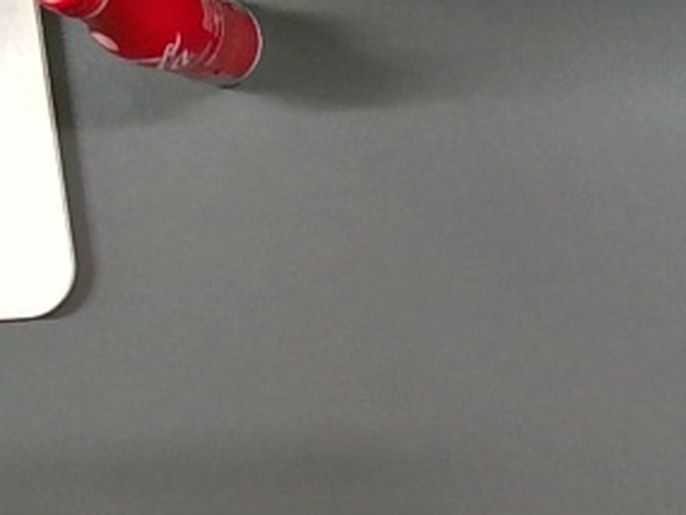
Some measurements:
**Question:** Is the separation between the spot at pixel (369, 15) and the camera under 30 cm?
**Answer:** no

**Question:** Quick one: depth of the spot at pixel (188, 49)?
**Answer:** 50.5 cm

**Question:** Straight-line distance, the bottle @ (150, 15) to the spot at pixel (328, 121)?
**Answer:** 14.7 cm

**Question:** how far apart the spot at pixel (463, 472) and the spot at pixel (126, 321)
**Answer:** 23.9 cm

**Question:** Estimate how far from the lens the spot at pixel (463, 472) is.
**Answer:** 58.2 cm

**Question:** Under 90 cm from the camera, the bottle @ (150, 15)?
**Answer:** yes

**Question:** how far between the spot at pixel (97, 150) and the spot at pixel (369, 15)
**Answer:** 19.2 cm

